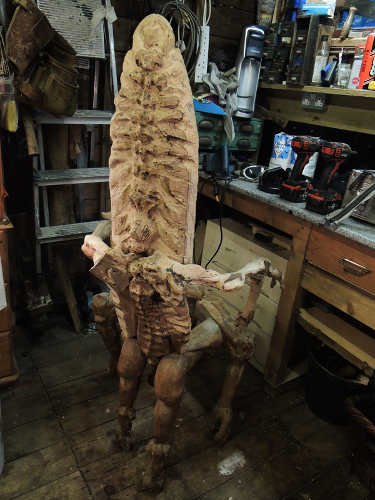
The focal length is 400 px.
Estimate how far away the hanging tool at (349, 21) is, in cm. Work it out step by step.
Opposite edges: (354, 6), (342, 39)
Real span parallel to the image plane ≈ 14.8 cm
Span in the image = sqrt((354 - 342)^2 + (39 - 6)^2) = 35 px
Depth = focal length * real span / span in the image = 400 * 14.8 / 35 = 169.1 cm
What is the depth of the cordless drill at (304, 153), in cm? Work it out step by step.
Opposite edges: (310, 136), (290, 201)
Real span parallel to the image plane ≈ 25.6 cm
Span in the image = sqrt((310 - 290)^2 + (201 - 136)^2) = 68 px
Depth = focal length * real span / span in the image = 400 * 25.6 / 68 = 150.6 cm
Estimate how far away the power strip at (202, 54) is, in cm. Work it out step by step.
Opposite edges: (204, 26), (200, 83)
Real span parallel to the image plane ≈ 28.5 cm
Span in the image = sqrt((204 - 200)^2 + (83 - 26)^2) = 57 px
Depth = focal length * real span / span in the image = 400 * 28.5 / 57 = 200.0 cm
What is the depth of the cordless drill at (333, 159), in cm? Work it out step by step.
Opposite edges: (341, 142), (320, 214)
Real span parallel to the image plane ≈ 25.8 cm
Span in the image = sqrt((341 - 320)^2 + (214 - 142)^2) = 75 px
Depth = focal length * real span / span in the image = 400 * 25.8 / 75 = 137.6 cm
